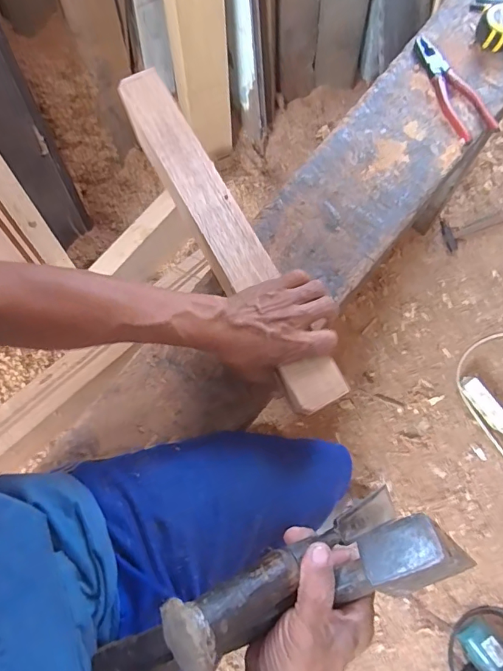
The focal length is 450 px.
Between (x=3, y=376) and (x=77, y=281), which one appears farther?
(x=3, y=376)

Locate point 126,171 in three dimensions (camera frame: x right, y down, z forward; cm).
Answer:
(-28.0, -36.7, 102.2)

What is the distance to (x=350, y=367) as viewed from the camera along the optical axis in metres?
1.24

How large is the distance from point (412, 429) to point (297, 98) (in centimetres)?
93.8

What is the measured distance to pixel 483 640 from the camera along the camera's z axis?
1009 mm

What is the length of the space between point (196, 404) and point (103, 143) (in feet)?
2.11

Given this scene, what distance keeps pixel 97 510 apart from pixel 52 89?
0.74 m

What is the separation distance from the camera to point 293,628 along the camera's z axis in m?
0.32

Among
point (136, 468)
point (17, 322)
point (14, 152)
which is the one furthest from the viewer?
point (14, 152)

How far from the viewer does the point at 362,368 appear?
1242 mm

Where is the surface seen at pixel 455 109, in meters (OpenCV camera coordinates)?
(0.315, -0.349, 0.709)

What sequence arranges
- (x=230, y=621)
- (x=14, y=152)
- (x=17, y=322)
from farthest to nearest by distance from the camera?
(x=14, y=152)
(x=17, y=322)
(x=230, y=621)

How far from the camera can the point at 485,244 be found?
1297 mm

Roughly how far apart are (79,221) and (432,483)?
1.05 m

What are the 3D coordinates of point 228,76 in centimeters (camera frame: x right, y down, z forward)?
(-5.2, -60.0, 106.8)

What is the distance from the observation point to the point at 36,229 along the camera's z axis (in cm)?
77.0

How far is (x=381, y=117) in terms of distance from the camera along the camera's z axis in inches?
28.06

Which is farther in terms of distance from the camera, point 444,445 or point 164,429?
point 444,445

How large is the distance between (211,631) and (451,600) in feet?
3.41

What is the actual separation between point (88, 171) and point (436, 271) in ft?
3.07

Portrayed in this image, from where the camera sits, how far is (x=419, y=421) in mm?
1195

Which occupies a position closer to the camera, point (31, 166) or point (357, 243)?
point (357, 243)

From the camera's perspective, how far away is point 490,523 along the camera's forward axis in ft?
3.68
